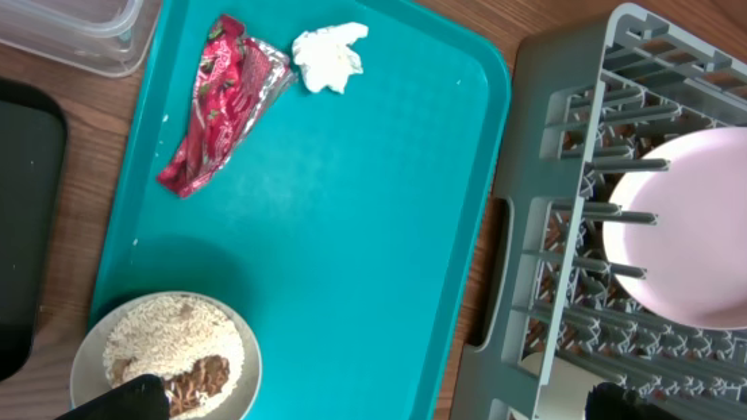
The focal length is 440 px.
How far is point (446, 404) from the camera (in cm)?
45.3
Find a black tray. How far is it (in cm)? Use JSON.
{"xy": [6, 128], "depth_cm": 28.6}
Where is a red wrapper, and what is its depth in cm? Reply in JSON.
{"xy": [246, 74], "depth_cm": 32.1}
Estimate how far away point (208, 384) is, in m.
0.327
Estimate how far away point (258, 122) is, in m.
0.348
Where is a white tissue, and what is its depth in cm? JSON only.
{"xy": [327, 60], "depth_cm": 33.9}
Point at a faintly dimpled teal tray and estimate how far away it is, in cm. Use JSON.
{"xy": [320, 237], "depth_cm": 38.0}
